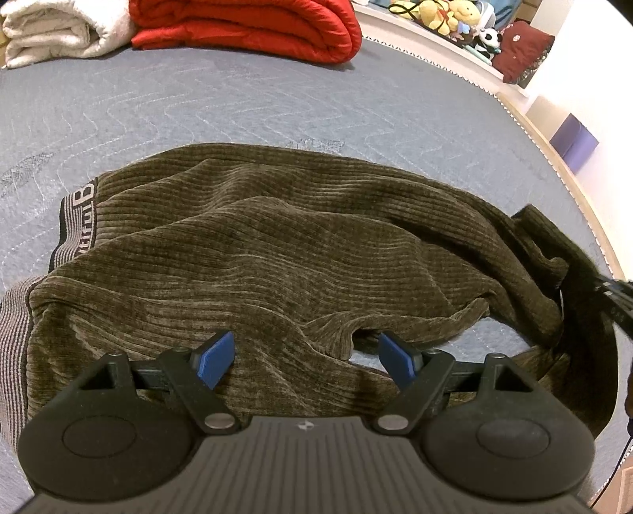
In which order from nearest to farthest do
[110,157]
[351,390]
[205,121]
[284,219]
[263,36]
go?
[351,390]
[284,219]
[110,157]
[205,121]
[263,36]

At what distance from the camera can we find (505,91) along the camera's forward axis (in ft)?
3.405

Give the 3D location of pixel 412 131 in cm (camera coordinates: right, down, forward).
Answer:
(20.8, -26.6, 52.2)

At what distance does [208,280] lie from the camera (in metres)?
0.201

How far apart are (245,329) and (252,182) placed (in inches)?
6.55

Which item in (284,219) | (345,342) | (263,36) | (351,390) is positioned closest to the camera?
(351,390)

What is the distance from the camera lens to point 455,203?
312 millimetres

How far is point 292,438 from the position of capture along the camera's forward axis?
0.181 ft

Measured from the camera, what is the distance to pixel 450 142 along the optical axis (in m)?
0.553

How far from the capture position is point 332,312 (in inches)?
9.22

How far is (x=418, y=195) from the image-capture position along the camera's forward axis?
32.3 cm

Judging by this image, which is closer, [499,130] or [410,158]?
[410,158]

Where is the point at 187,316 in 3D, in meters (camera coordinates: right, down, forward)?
(-0.076, 0.033, 0.174)

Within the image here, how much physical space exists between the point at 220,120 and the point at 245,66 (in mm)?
261

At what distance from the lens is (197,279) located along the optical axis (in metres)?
0.200

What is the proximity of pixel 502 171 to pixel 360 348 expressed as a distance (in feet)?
1.997

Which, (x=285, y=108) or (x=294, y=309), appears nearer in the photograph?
(x=294, y=309)

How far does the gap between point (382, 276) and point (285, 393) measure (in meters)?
0.156

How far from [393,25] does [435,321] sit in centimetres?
124.4

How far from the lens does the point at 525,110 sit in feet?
3.582

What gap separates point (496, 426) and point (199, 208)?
10.50 inches

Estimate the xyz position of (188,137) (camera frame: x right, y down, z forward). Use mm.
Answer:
(-165, -176, 355)
